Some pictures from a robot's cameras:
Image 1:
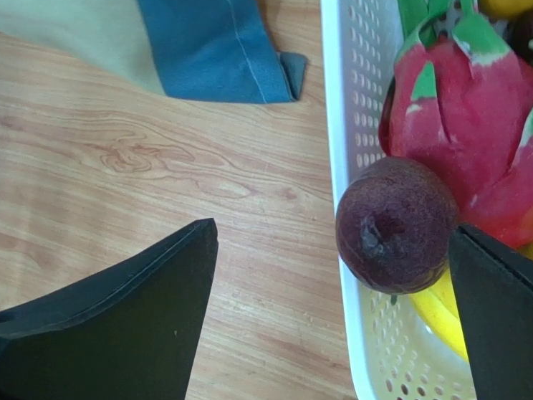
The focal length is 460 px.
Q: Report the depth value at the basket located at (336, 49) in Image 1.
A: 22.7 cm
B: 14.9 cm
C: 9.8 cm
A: A: 22.7 cm
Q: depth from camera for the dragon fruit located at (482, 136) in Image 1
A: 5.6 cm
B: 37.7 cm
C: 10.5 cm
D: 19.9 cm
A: D: 19.9 cm
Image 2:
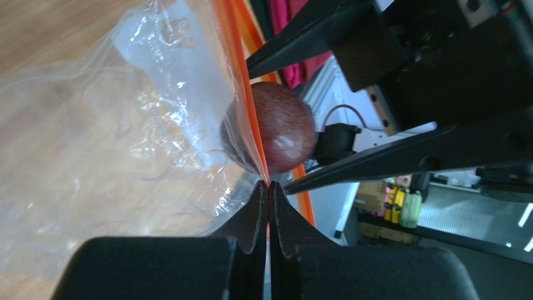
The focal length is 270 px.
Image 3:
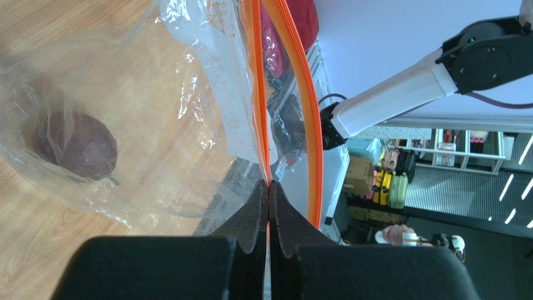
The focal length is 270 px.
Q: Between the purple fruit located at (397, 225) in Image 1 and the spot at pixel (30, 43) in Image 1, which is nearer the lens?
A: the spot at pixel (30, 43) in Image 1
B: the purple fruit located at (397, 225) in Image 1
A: B: the purple fruit located at (397, 225) in Image 1
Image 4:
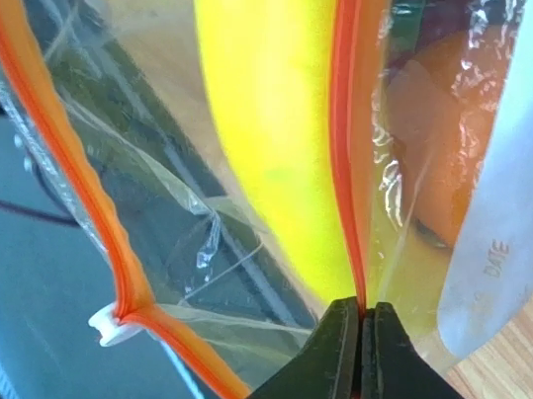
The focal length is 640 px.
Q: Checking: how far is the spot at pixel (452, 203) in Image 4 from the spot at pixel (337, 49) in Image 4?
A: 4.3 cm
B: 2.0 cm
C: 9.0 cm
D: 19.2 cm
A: A: 4.3 cm
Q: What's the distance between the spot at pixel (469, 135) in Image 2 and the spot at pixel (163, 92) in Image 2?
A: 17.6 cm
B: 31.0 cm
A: B: 31.0 cm
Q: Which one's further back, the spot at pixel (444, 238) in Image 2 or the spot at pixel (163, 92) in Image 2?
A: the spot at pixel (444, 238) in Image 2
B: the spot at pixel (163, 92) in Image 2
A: A: the spot at pixel (444, 238) in Image 2
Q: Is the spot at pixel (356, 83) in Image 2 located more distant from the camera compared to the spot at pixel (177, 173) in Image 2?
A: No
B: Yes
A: A: No
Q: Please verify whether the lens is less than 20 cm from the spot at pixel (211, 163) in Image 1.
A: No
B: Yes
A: A: No
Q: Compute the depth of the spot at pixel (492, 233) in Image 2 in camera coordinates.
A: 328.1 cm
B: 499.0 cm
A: A: 328.1 cm
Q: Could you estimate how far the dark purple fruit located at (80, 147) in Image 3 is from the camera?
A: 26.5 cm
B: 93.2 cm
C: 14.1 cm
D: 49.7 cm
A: A: 26.5 cm
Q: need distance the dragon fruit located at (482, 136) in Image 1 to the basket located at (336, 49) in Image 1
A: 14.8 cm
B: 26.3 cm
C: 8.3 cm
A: C: 8.3 cm
